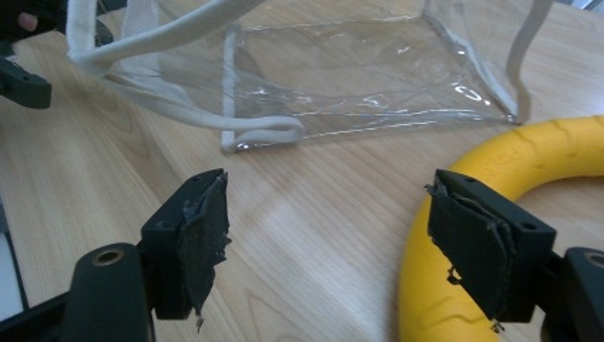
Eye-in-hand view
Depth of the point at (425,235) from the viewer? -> 159 mm
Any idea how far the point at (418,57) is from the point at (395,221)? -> 194 mm
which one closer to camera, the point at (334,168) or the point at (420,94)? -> the point at (334,168)
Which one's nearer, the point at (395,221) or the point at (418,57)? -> the point at (395,221)
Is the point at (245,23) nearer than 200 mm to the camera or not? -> nope
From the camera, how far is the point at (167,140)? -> 258 mm
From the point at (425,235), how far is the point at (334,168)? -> 89 mm
